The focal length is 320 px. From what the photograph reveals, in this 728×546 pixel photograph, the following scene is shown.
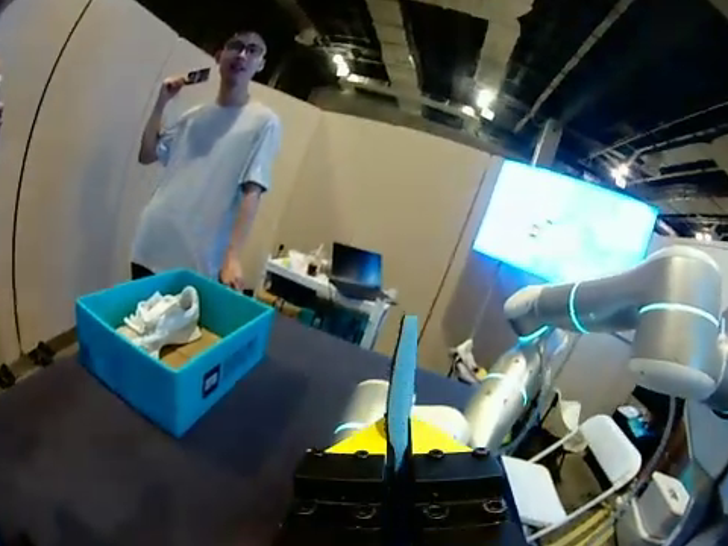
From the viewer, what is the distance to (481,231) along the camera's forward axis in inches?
77.70

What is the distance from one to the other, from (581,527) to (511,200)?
210.6cm

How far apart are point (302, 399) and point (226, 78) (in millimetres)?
1076

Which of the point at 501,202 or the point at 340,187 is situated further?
the point at 340,187

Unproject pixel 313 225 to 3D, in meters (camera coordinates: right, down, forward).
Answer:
(-0.420, -0.392, 2.596)

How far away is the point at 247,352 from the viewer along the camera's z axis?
65.9cm

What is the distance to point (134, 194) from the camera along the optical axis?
1.603m

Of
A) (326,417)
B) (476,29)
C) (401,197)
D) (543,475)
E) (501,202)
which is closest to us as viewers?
(326,417)

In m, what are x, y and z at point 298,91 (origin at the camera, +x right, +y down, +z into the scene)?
(-1.487, -3.840, 5.940)

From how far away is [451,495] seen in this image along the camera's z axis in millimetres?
68

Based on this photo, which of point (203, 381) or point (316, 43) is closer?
point (203, 381)

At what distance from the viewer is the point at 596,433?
3.135ft

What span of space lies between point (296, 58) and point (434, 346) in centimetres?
624.4

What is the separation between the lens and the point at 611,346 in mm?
1813

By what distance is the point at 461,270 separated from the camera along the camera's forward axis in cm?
222.2

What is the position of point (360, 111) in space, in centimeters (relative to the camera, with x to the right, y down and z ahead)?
(-16.6, -359.6, 650.8)

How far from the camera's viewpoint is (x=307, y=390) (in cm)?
71.3

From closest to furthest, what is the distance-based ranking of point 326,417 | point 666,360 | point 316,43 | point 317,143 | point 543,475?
1. point 666,360
2. point 326,417
3. point 543,475
4. point 317,143
5. point 316,43

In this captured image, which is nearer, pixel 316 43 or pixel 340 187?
pixel 340 187

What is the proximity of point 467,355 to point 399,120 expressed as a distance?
5.945 meters

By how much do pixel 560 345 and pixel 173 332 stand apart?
866mm

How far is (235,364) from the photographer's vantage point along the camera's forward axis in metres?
0.605

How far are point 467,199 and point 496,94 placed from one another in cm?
420.9
